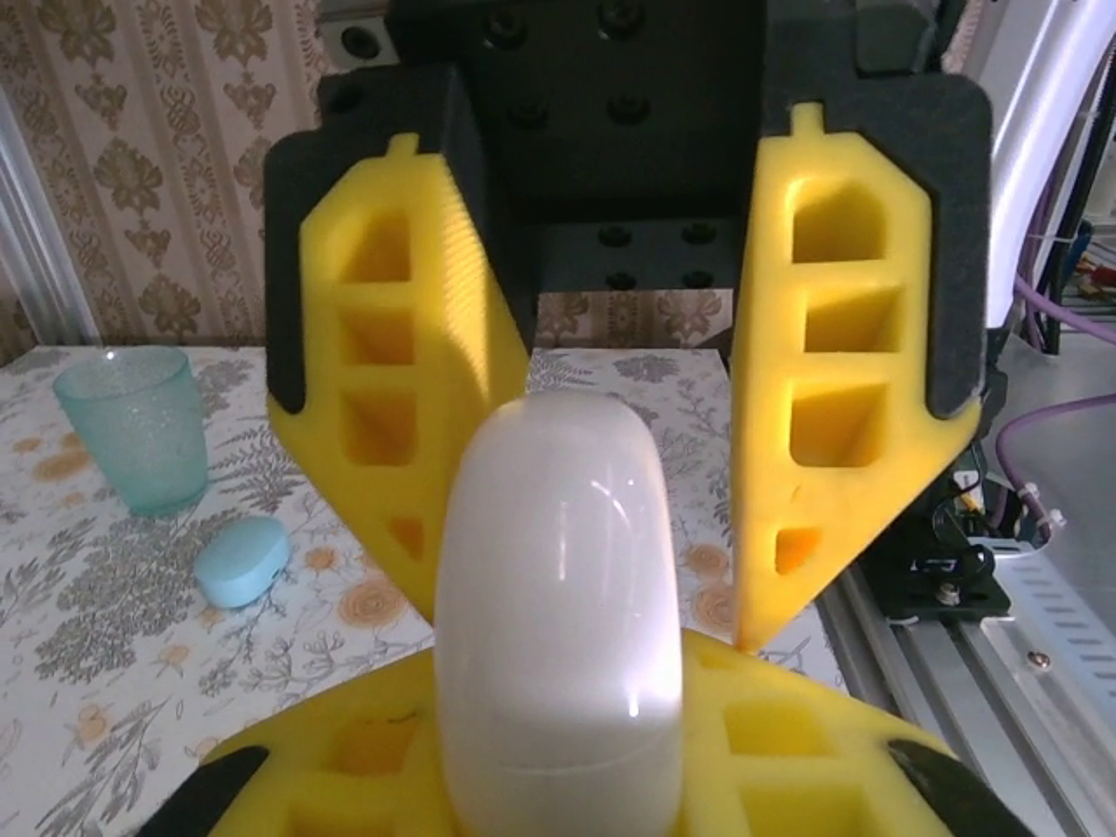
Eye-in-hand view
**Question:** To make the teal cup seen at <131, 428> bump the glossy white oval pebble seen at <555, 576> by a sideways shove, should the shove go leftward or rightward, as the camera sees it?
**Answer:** rightward

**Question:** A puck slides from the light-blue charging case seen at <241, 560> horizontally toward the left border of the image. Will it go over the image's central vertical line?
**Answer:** no

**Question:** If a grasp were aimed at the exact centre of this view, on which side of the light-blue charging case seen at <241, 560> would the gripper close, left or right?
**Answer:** right

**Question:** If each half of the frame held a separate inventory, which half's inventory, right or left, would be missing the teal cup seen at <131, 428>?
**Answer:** right

